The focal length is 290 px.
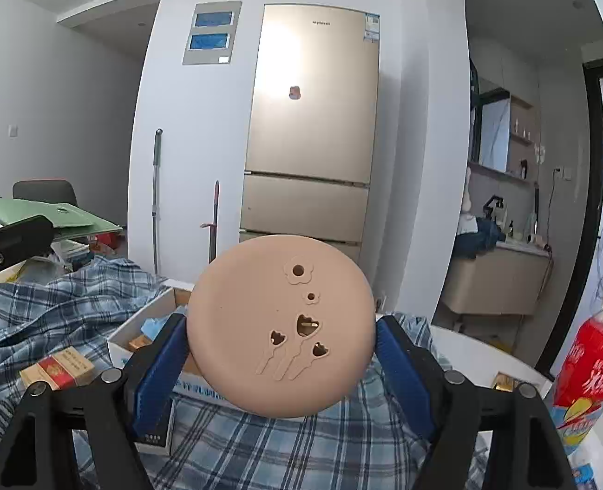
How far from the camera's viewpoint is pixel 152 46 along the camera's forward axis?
55.50 inches

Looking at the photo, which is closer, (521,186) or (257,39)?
(257,39)

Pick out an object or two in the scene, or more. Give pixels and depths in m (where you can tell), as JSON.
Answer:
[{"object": "plaid cloth", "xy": [272, 466], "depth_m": 0.200}, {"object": "green pouch", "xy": [49, 215]}, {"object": "red soda bottle", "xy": [593, 359]}]

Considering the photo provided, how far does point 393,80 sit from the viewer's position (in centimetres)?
149.2

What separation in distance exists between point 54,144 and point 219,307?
3.12 metres

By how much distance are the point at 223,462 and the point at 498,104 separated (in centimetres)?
238.1

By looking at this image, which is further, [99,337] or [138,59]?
[138,59]

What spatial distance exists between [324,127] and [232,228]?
0.90 m

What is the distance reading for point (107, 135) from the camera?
2670mm

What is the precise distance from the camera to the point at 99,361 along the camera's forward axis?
0.27m

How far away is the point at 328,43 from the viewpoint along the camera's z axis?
992 mm

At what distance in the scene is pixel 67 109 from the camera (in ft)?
6.27

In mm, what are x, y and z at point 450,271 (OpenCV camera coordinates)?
(799, 139, 1373)

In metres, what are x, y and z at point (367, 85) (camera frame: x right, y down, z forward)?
(0.286, -0.661, 1.035)

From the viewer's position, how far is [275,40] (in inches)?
39.07

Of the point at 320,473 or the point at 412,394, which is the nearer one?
the point at 412,394

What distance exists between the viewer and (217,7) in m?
1.35

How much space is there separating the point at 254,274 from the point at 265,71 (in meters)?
1.18
